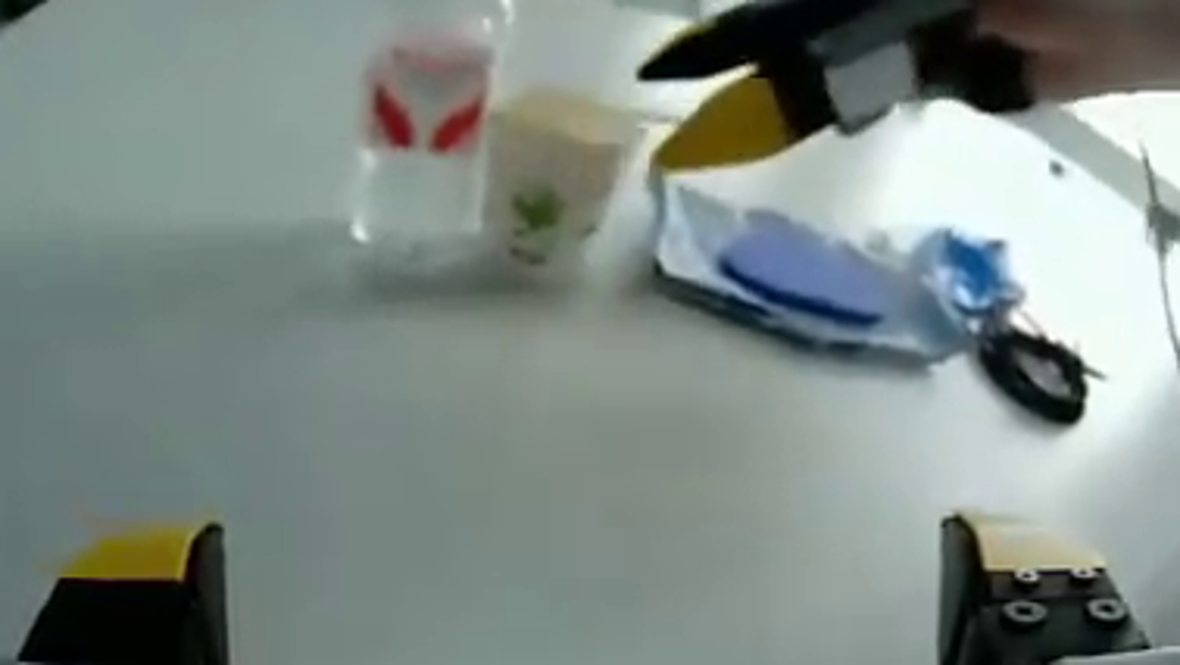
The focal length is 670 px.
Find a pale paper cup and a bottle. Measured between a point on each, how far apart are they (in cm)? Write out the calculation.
Pale paper cup: at (557, 148), depth ≈ 27.5 cm
Bottle: at (426, 88), depth ≈ 24.9 cm
Gap in the image plane ≈ 5.4 cm
Depth gap = 27.5 - 24.9 = 2.6 cm
Distance = √(gap in the image plane² + depth gap²) = √(5.4² + 2.6²) = 6.0 cm
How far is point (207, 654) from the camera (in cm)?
7.2
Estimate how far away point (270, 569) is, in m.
0.161
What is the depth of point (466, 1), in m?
0.242
